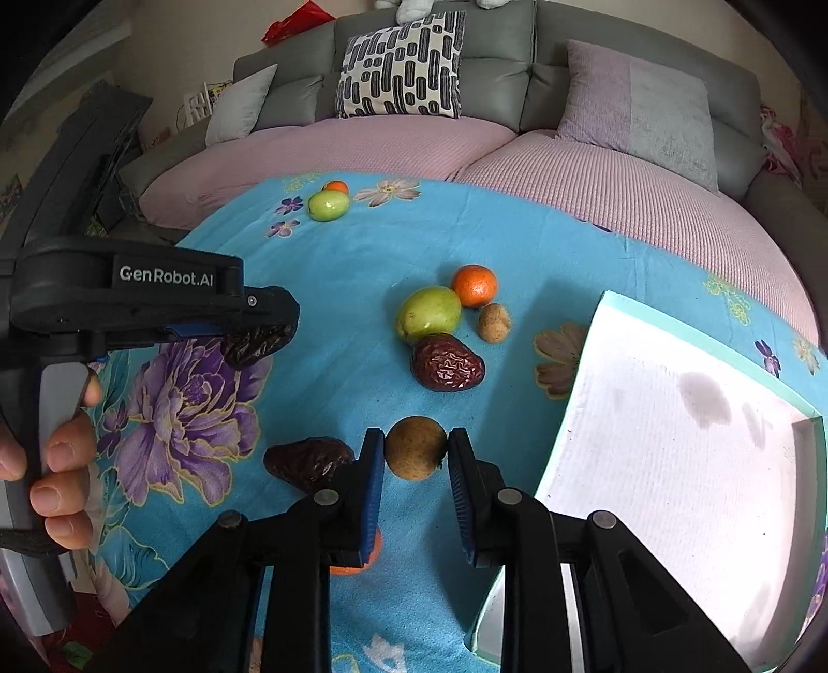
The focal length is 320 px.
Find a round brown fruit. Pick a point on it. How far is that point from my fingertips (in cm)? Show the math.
Where the fingertips would meet: at (415, 443), depth ≈ 12.9 cm
Round brown fruit: at (415, 448), depth ≈ 11.8 cm
Forward = object depth − fingertip depth = 11.8 − 12.9 = -1.1 cm
Right of the fingertips ≈ 0.0 cm
Down from the fingertips ≈ -0.1 cm
Distance = √(forward² + right² + down²) = √((-1.1)² + 0.0² + (-0.1)²) = 1.1 cm
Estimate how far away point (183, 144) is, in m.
1.06
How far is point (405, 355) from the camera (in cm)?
21.4
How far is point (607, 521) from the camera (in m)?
0.06
